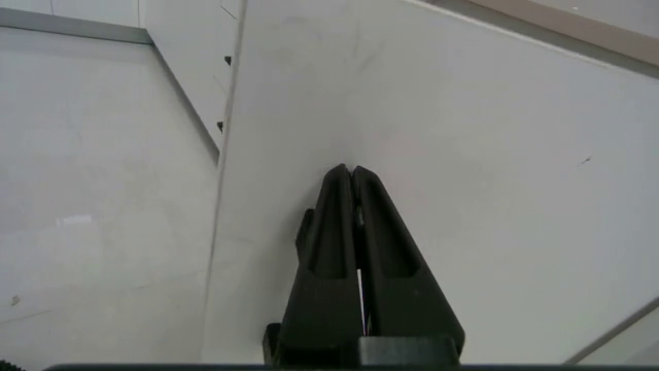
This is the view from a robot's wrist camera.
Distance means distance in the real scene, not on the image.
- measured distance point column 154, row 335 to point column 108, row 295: 14.4 cm
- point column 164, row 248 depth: 84.9 cm
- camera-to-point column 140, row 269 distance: 78.9 cm
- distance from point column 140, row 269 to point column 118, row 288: 6.0 cm
